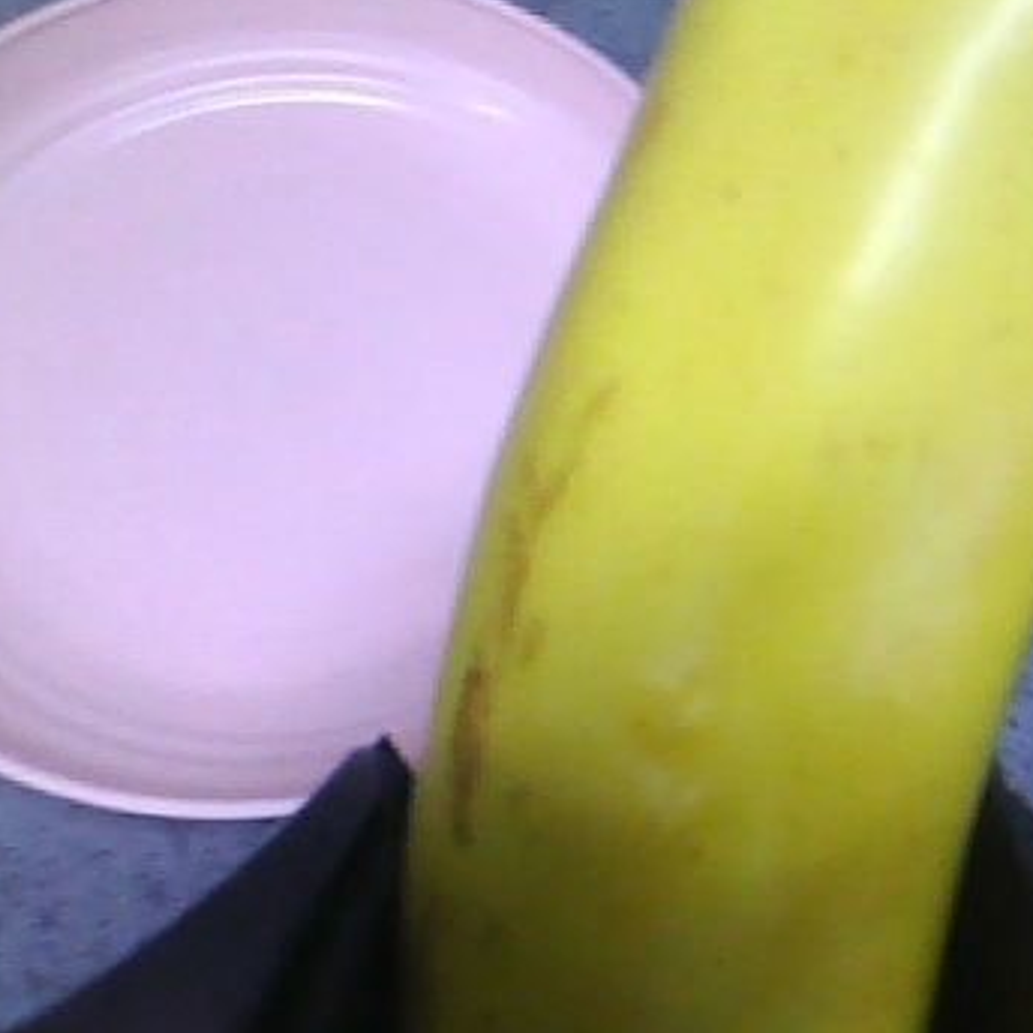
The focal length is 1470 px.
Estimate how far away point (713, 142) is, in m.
0.09
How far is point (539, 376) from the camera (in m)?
0.10
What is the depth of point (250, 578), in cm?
30.3
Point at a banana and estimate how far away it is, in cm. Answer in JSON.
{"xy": [818, 578], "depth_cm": 8.6}
